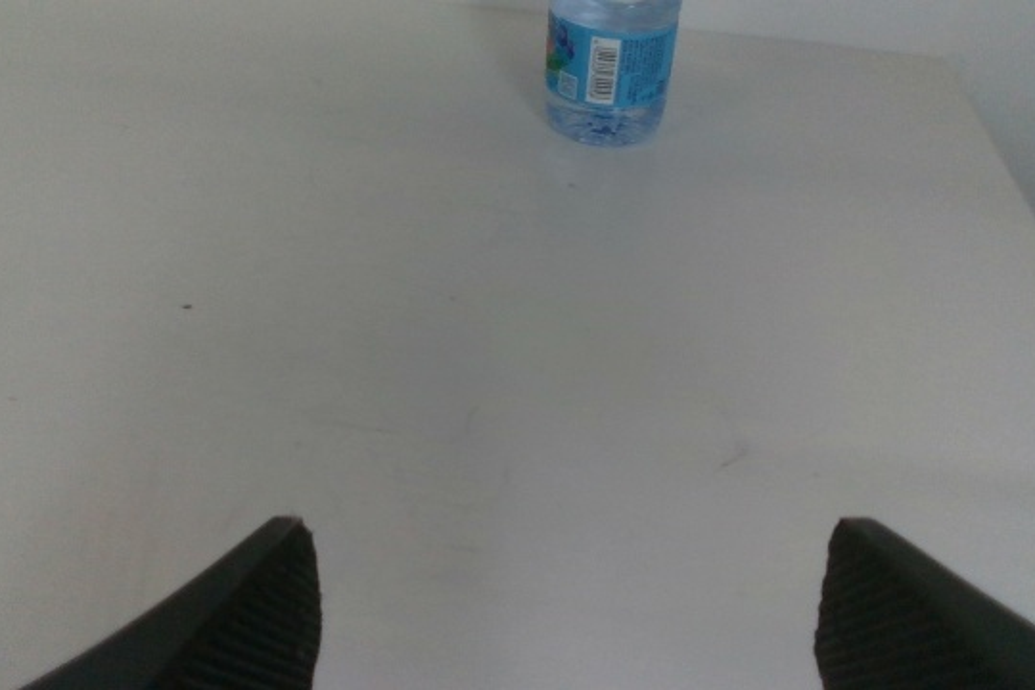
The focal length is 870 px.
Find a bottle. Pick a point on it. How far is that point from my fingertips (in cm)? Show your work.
Where the fingertips would meet: at (577, 575), depth: about 11.9 cm
Bottle: at (612, 39), depth: about 43.6 cm
Forward = object depth - fingertip depth = 43.6 - 11.9 = 31.7 cm
Right of the fingertips: about 3.5 cm
Down from the fingertips: about -18.4 cm
Straight-line distance = sqrt(forward^2 + right^2 + down^2) = sqrt(31.7^2 + 3.5^2 + (-18.4)^2) = 36.8 cm
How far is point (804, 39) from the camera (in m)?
0.595
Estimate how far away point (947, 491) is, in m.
0.304
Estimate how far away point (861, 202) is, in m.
0.445
